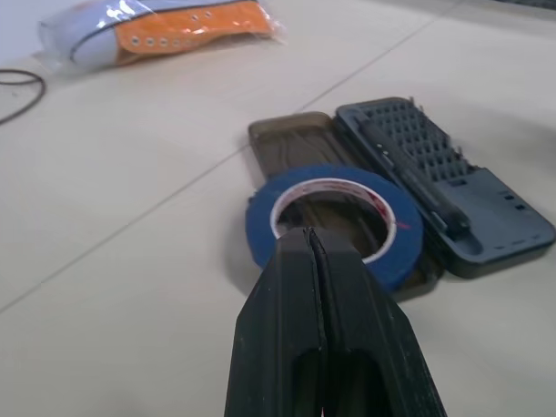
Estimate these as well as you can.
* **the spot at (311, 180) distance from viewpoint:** 0.26 m
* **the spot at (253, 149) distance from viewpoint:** 0.33 m
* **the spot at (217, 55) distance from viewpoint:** 0.48 m
